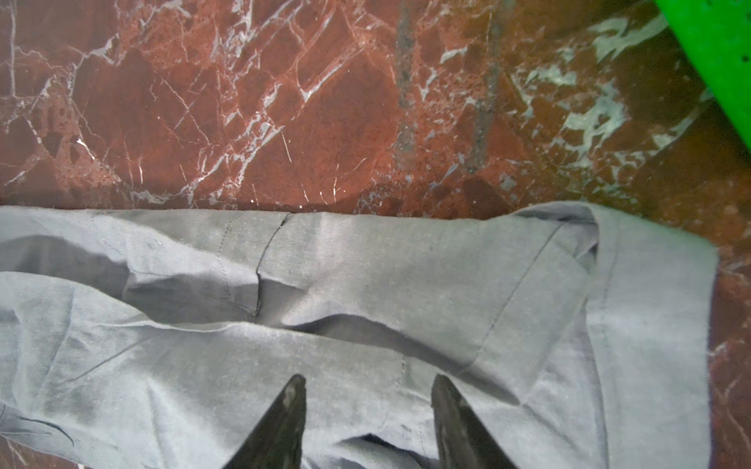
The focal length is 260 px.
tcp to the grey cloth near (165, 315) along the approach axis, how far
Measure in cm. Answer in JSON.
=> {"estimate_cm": 9.0}
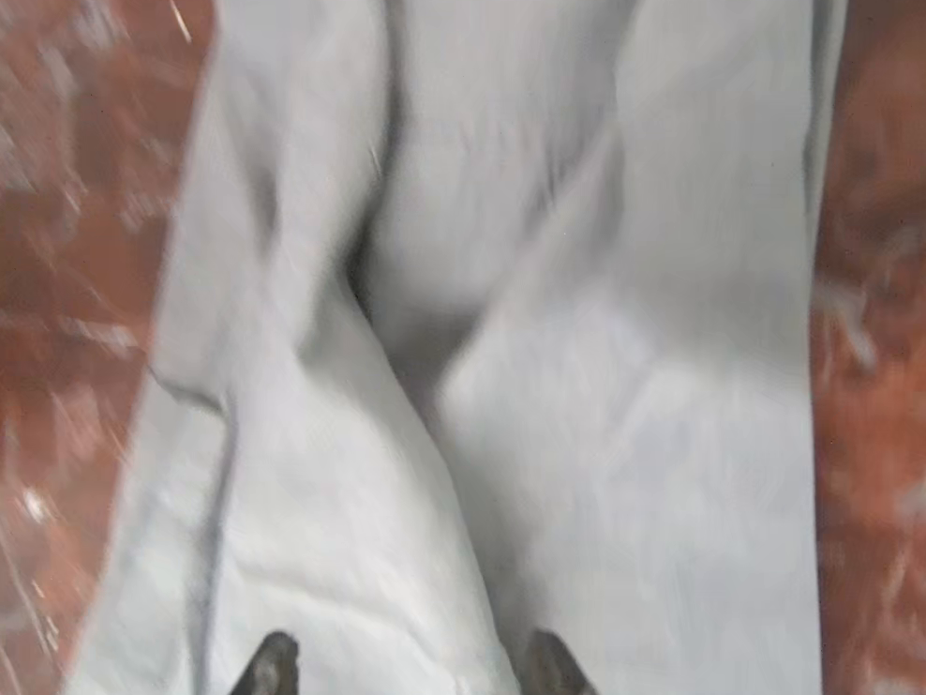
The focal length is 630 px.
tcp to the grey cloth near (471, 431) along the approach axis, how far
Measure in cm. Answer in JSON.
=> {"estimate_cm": 9.0}
